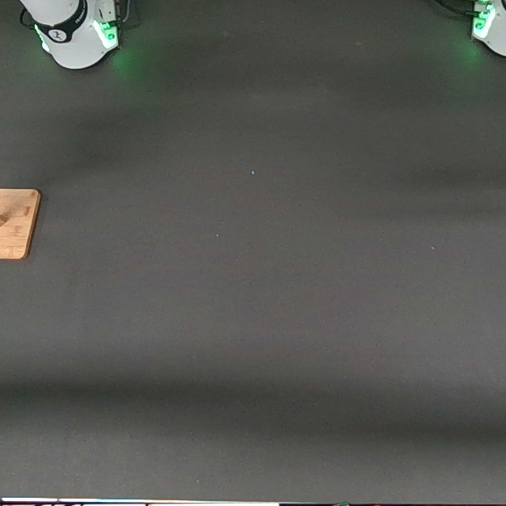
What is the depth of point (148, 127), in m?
1.201
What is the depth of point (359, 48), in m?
1.244
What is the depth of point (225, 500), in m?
0.934
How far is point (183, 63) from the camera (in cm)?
126.0
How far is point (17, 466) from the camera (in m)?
0.966
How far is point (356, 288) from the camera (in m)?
1.054
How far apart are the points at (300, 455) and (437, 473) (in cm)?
24.4
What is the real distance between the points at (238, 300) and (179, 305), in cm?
12.1
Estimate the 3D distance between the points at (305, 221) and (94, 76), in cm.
62.3
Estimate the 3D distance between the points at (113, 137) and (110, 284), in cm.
34.6
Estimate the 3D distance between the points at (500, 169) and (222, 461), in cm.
81.1
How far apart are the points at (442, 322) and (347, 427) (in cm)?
27.0
